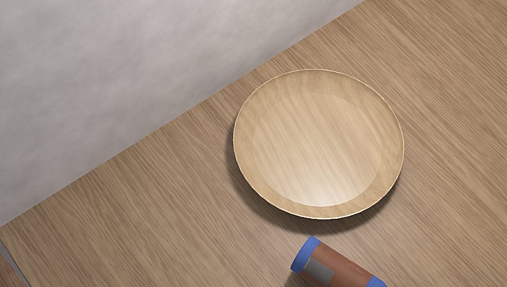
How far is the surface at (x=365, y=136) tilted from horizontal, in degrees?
Roughly 0°.
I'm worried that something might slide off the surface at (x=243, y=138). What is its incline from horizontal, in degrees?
Roughly 33°.
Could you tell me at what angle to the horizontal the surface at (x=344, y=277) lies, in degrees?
Roughly 14°.
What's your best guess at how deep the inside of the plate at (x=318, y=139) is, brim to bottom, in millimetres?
Roughly 22 mm.
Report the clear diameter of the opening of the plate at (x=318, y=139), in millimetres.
Roughly 239 mm.
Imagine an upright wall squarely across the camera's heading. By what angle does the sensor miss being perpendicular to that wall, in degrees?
Roughly 29°.
